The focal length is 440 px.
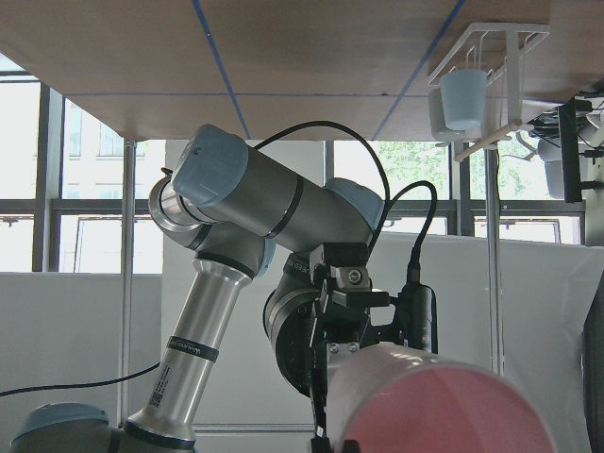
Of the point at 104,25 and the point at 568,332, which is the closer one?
the point at 104,25

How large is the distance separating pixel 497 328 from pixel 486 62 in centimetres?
85.5

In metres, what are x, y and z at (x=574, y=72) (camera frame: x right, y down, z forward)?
(0.553, -0.319, 0.889)

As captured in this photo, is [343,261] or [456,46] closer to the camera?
[343,261]

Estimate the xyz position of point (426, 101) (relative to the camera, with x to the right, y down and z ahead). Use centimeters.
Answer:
(30.0, -31.0, 106.7)

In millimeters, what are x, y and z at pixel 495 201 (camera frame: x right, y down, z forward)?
(613, -87, 1392)

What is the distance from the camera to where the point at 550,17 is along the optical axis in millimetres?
686

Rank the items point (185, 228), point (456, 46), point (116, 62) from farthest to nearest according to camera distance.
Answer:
point (116, 62)
point (456, 46)
point (185, 228)

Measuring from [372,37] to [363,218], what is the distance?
0.43 meters

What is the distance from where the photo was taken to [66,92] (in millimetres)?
1014

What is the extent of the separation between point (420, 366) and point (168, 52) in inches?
31.27

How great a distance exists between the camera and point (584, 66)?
2.835 feet

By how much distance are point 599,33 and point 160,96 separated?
0.89 m

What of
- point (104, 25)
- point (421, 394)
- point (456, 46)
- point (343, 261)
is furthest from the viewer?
point (456, 46)

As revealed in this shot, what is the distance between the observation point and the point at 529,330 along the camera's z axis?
2.75 meters

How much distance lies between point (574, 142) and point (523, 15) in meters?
0.62

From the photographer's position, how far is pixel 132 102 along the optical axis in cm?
107.7

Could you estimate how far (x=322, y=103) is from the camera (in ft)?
3.52

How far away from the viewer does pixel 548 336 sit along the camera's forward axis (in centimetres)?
275.3

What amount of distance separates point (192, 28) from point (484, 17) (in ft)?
1.54

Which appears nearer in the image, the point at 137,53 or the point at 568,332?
the point at 137,53

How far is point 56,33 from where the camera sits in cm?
73.8

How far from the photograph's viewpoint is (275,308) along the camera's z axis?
40.2 centimetres
